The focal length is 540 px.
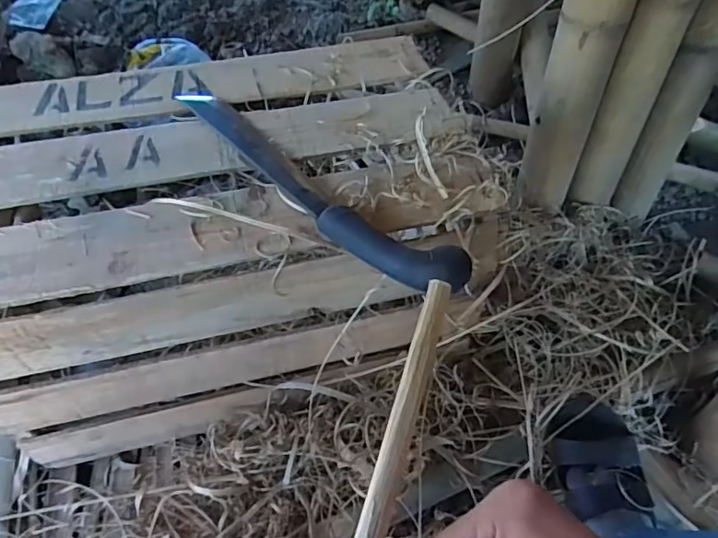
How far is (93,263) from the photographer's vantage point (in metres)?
0.483

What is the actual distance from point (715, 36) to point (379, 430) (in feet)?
2.232

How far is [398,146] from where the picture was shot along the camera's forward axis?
57.5 cm

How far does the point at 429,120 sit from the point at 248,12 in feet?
3.496

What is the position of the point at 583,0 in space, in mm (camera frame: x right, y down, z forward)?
(273, -327, 665)

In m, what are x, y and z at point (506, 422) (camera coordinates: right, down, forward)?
(0.189, 0.197, 0.697)

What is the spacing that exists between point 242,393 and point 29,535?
320 mm

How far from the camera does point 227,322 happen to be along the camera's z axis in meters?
0.546

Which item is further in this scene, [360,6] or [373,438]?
[360,6]

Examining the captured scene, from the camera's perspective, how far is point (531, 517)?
0.199 meters

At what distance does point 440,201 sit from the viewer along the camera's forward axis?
0.539 m

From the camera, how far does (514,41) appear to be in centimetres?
120.0

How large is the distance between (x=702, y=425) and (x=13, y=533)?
87.5 centimetres

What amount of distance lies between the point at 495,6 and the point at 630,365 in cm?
77.6

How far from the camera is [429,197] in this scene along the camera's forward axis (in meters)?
0.537

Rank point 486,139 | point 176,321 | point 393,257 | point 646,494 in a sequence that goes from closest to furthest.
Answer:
1. point 393,257
2. point 176,321
3. point 646,494
4. point 486,139

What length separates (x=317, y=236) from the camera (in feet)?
1.678

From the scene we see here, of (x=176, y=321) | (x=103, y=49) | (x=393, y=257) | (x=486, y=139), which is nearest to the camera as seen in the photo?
(x=393, y=257)

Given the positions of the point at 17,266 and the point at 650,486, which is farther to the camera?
the point at 650,486

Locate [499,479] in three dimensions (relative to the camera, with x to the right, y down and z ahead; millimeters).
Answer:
(166, 251, 647)

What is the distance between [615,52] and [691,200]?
1.685 ft

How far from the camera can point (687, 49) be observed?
0.749 meters

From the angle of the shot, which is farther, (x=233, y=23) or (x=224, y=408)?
(x=233, y=23)
